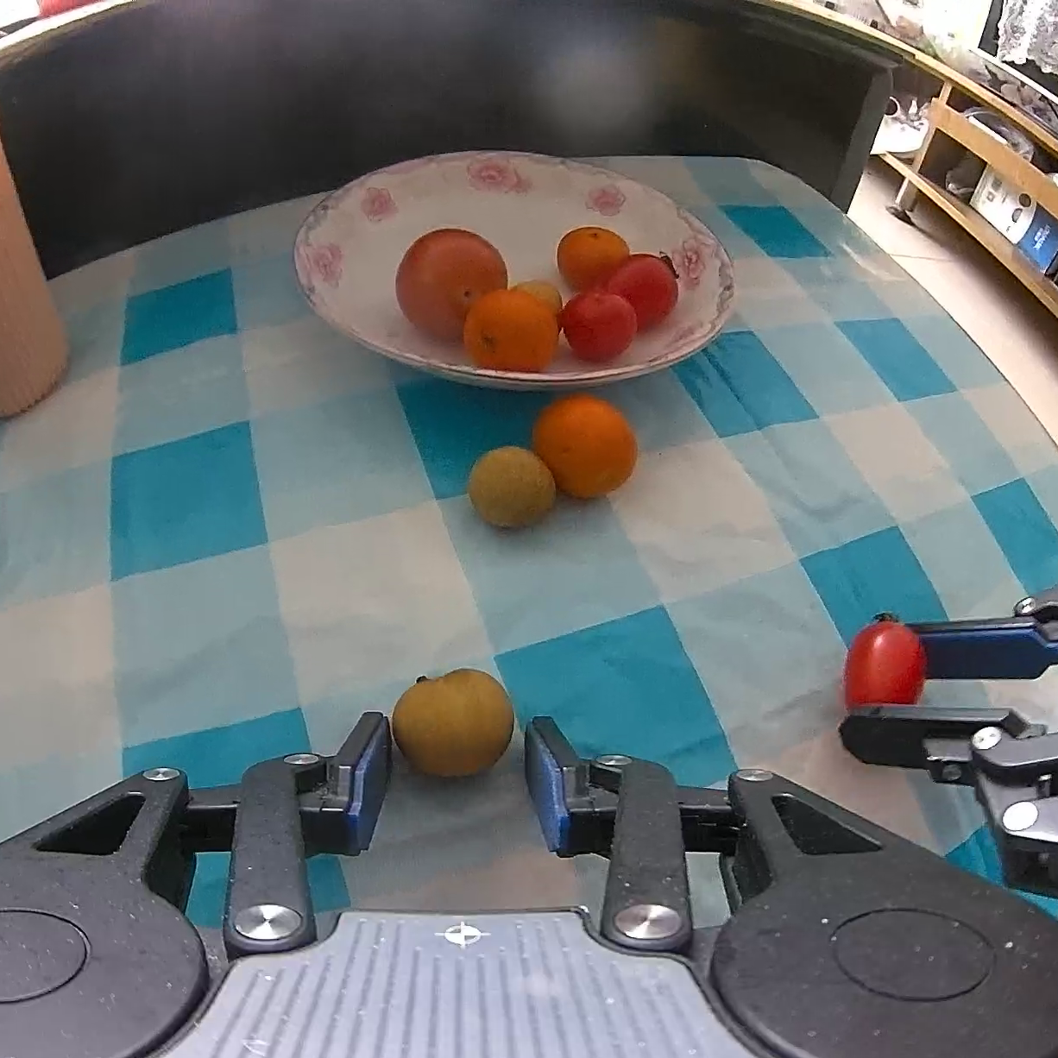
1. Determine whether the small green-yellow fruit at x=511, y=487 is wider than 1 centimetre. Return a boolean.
true
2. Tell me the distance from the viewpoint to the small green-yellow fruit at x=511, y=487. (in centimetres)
19.3 centimetres
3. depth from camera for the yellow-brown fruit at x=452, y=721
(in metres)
0.141 metres
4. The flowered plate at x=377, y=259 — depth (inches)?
10.3 inches
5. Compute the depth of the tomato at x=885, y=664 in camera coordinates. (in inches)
6.1 inches
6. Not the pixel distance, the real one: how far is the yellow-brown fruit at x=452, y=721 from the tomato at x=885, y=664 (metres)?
0.123 metres
